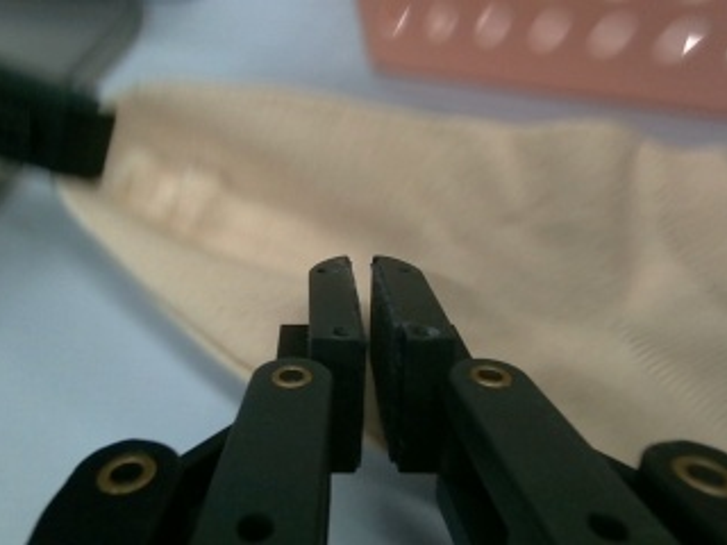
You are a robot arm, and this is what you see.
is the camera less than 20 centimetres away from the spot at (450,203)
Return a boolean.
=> true
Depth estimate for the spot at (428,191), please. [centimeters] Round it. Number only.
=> 12
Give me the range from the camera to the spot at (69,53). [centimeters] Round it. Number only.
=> 21
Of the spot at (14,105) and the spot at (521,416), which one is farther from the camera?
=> spot at (14,105)
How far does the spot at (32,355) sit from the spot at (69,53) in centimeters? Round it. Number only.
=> 15
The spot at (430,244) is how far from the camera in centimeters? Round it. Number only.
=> 11
